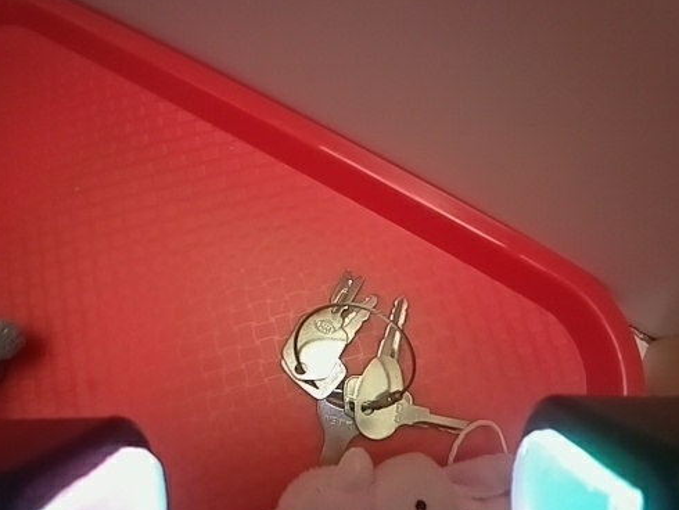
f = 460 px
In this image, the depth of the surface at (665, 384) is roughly 18.5 centimeters.
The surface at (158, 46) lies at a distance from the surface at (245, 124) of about 6.2 centimeters.
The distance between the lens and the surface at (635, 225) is 16.3 centimeters.
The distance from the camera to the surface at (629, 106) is 12.9 centimeters.
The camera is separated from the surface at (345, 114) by 20.2 centimeters.
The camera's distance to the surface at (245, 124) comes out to 22.2 centimeters.
